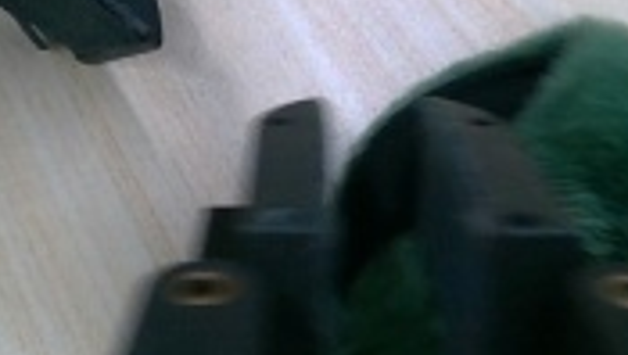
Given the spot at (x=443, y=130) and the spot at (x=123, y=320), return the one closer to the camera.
the spot at (x=443, y=130)

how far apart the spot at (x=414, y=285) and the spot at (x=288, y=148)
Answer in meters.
0.02 metres

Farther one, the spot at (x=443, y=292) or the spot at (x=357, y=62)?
the spot at (x=357, y=62)

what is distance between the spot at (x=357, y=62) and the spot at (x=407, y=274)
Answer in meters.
0.05 metres

